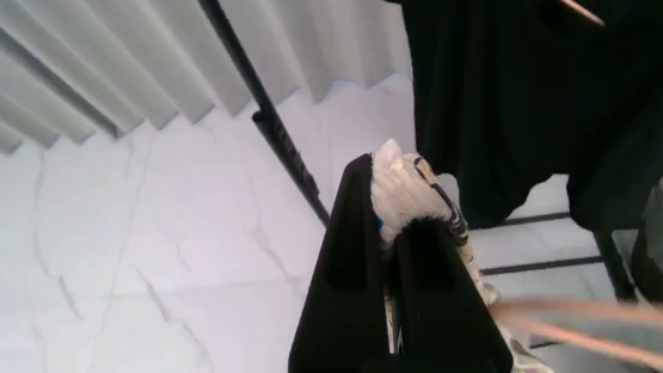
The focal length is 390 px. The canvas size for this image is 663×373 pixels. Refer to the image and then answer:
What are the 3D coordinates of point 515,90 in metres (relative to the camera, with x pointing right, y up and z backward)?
(0.237, 0.124, -0.489)

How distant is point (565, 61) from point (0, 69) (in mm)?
1744

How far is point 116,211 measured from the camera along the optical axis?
1.529 metres

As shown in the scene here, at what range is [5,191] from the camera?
5.577ft

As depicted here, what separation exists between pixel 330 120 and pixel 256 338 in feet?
2.693

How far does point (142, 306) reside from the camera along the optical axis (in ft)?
4.330

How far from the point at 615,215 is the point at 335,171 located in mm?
1006

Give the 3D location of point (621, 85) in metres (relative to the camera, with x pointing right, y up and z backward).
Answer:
(0.281, 0.098, -0.363)

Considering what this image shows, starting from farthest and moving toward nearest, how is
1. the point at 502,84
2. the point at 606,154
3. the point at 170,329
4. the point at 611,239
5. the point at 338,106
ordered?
the point at 338,106 → the point at 170,329 → the point at 611,239 → the point at 502,84 → the point at 606,154

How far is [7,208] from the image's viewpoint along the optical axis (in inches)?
65.27

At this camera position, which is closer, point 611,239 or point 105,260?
point 611,239

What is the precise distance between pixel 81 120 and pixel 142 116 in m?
0.249

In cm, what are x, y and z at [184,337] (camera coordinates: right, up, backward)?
(-46.0, -47.5, -124.0)

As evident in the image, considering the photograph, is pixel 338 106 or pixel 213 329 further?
pixel 338 106

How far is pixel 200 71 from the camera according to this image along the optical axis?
1.421 m

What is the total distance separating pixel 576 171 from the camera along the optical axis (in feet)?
1.573

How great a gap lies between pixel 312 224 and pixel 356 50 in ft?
2.120

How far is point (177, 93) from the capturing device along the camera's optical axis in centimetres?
153.7

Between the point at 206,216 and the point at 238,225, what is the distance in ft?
0.456

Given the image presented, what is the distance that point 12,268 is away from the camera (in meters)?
1.521

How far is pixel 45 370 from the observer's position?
50.95 inches

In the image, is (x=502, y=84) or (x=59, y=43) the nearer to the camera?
(x=502, y=84)

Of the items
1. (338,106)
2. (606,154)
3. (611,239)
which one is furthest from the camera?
(338,106)
